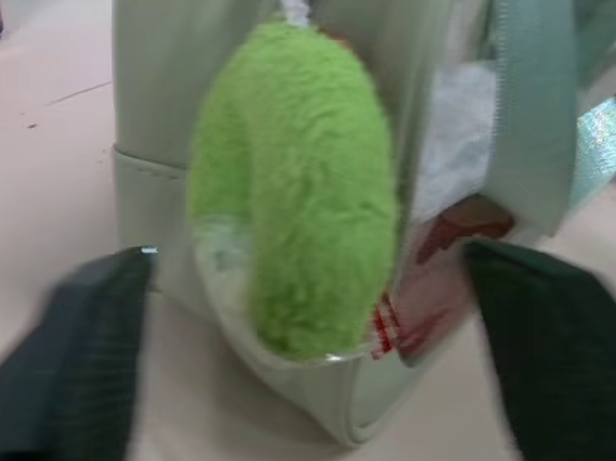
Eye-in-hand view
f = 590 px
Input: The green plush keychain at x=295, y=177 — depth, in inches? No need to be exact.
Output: 3in
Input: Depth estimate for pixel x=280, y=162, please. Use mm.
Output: 82mm
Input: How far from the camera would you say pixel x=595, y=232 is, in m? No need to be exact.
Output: 0.29m
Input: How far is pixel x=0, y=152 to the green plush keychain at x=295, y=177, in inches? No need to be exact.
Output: 9in
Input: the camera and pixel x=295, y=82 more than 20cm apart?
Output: no
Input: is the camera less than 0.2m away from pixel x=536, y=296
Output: yes
